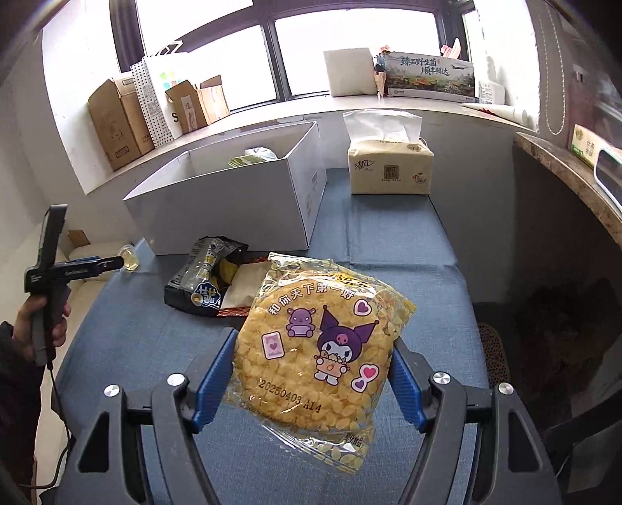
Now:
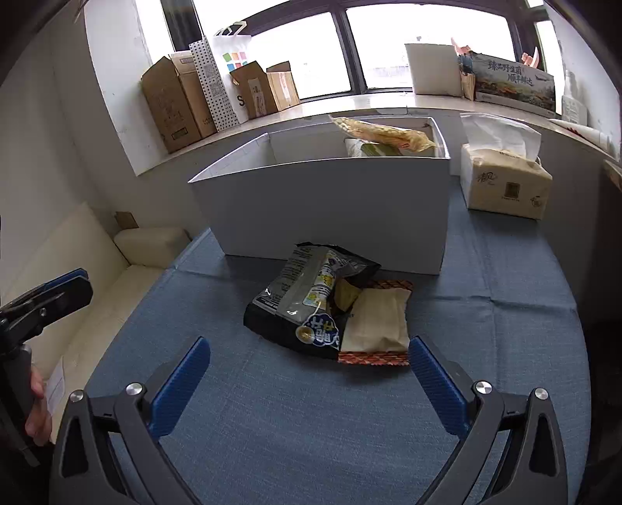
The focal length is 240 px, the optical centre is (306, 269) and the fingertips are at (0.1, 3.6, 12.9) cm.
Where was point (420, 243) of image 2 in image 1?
[282, 226]
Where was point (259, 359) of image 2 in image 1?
[173, 325]
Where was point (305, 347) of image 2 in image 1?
[200, 310]
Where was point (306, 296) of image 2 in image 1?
[197, 273]
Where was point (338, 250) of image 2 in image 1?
[222, 238]
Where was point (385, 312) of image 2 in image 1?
[251, 278]
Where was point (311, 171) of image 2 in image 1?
[207, 182]
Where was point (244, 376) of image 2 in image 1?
[162, 338]
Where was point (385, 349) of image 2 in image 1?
[249, 304]
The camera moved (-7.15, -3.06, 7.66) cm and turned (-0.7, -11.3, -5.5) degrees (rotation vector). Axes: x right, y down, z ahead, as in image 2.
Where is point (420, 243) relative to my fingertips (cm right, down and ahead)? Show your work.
Match in image 1: (282, 226)
Lens distortion: too large to triangulate
Depth by eye ≈ 19.9 cm
Right of the camera ≈ 10.3 cm
Down from the camera ≈ -2.3 cm
From the fingertips = (right, down, depth) − fingertips = (10.3, -2.3, 19.9) − (0.1, 3.6, 12.9) = (10.2, -5.9, 7.0) cm
If I closed now, would that point be between the fingertips? no
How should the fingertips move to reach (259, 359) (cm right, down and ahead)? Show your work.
Match in image 1: (173, 325)
Lens distortion: noticeable, but triangulation still works here
With the camera's turn undone = (173, 325) rotated by (0.7, 11.3, 5.5) degrees = (226, 308)
Disparity in y = 308 − 359 = -51 px
Pixels from centre = 308 − 269 = 39 px
Depth = (focal length × move down − pixels from centre × move ahead) ÷ disparity = (240 × (-3.06) − 39 × 7.66) ÷ (-51) = (-734.4 − 298.74) ÷ (-51) = -1033.14 ÷ (-51) = 20.3 cm
Right of the camera ≈ -4.2 cm
Down from the camera ≈ 8.1 cm
From the fingertips = (right, down, depth) − fingertips = (-4.2, 8.1, 20.3) − (0.1, 3.6, 12.9) = (-4.3, 4.5, 7.4) cm
If I closed now, would that point be between the fingertips? no
